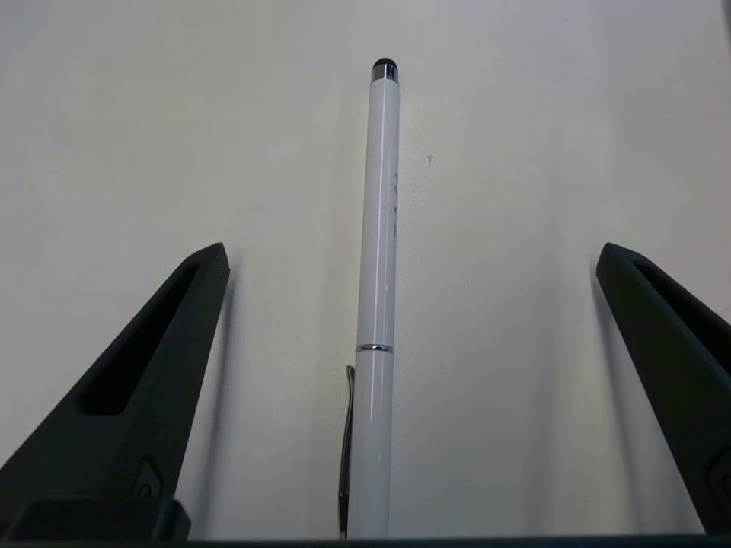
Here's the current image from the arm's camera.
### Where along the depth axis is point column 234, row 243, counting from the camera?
~13.9 centimetres.

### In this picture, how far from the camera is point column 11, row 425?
~12.3 centimetres.

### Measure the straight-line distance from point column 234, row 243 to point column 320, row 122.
~4.7 centimetres.

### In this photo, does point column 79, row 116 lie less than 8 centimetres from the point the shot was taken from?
No.

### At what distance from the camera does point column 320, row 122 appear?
~15.4 centimetres.

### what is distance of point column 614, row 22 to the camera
~16.5 centimetres.

